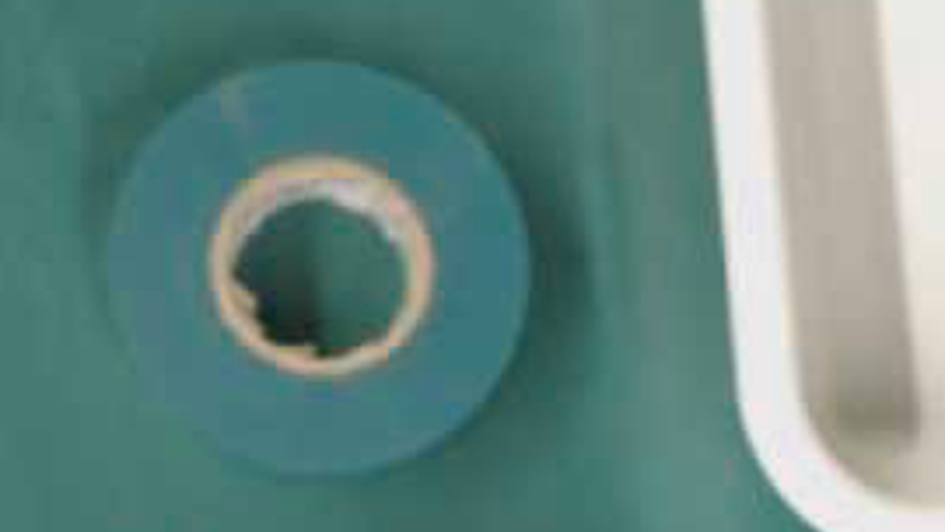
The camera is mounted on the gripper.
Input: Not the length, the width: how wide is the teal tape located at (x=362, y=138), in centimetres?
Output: About 7.0 centimetres
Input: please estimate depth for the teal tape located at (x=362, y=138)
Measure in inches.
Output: About 15.1 inches
